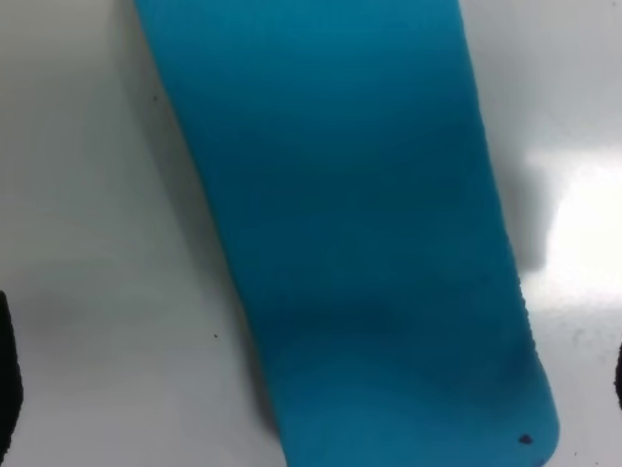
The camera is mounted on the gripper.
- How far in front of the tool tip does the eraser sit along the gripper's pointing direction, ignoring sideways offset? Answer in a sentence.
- Along the gripper's pointing direction, the eraser lies ahead of the fingertips by 3.2 centimeters.
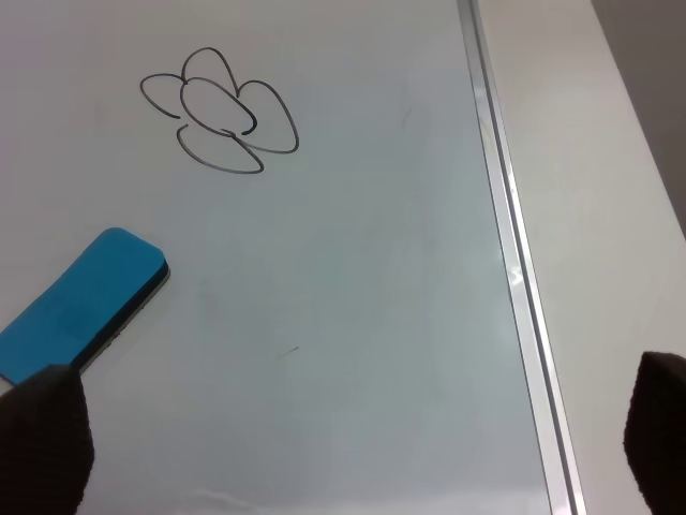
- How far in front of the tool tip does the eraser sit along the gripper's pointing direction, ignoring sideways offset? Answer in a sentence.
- Along the gripper's pointing direction, the eraser lies ahead of the fingertips by 26.9 centimeters.
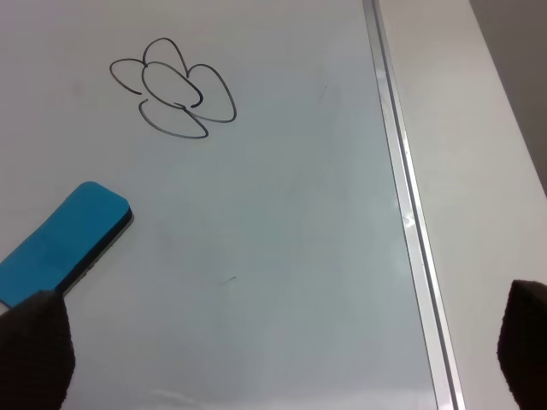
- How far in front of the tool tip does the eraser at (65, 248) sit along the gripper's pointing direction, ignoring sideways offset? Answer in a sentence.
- Along the gripper's pointing direction, the eraser at (65, 248) lies ahead of the fingertips by 26.5 centimeters.
